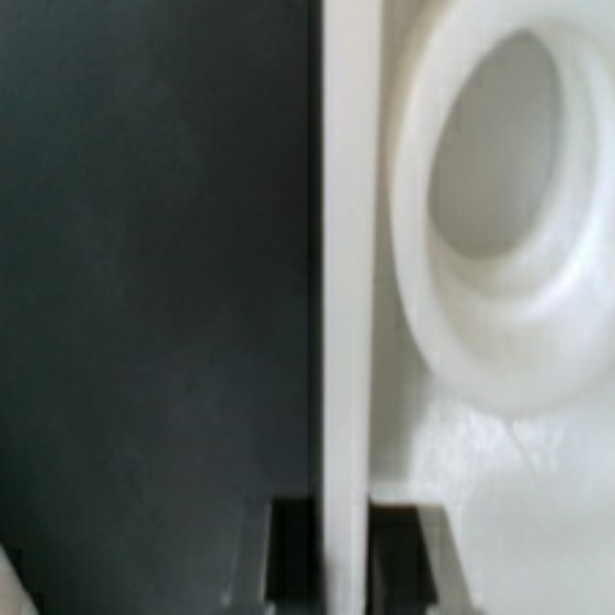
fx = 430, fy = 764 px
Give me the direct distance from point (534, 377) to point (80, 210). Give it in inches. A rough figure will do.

roughly 4 in

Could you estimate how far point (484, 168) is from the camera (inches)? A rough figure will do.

Looks like 4 in.

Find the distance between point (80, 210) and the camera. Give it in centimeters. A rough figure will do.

Around 10 cm.

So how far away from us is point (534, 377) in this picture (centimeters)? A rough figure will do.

Estimated at 10 cm.

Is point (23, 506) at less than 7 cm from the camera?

No

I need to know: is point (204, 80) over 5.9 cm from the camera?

Yes

